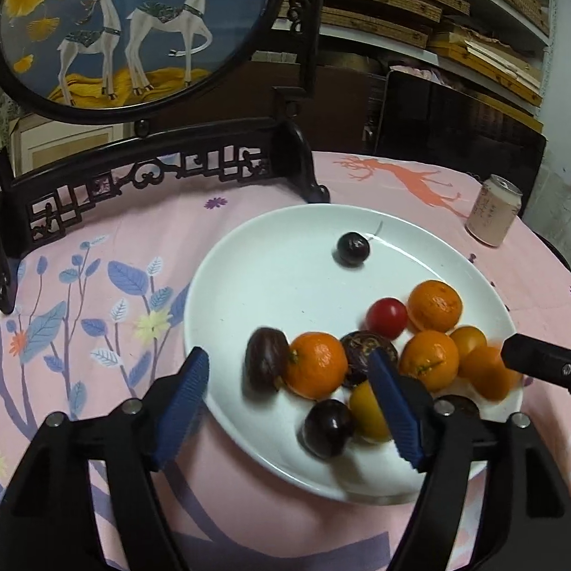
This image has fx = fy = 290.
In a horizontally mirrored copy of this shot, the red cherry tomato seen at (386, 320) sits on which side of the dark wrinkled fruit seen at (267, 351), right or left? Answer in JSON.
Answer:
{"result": "left"}
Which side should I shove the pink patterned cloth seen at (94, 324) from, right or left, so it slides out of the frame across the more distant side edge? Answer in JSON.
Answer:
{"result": "left"}
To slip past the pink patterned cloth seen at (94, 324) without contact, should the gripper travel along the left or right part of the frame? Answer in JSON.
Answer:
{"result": "right"}
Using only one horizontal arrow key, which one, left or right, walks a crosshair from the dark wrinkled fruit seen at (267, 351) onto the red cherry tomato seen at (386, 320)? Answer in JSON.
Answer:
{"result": "right"}
